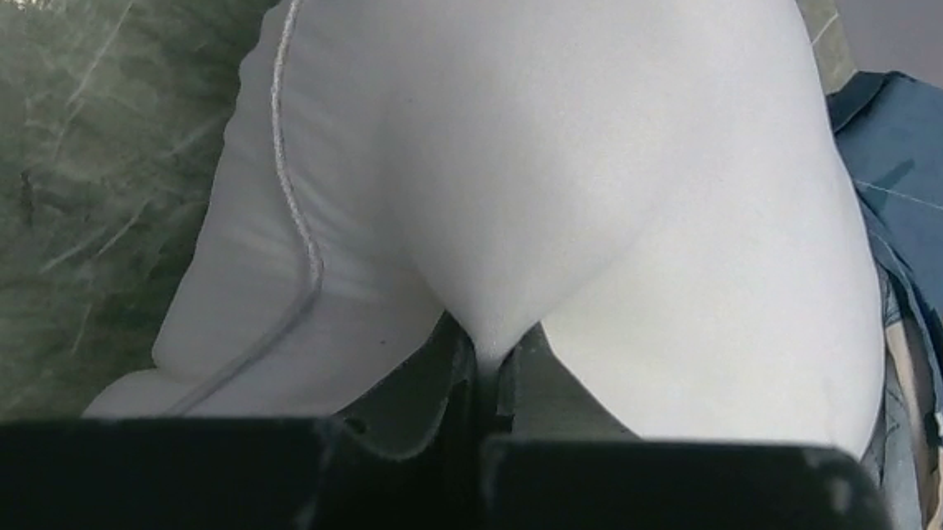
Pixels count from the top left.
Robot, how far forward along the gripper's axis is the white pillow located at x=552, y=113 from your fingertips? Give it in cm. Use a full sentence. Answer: Moving straight along its axis, the tool tip reaches the level of the white pillow after 2.7 centimeters.
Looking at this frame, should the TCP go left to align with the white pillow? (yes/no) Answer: No
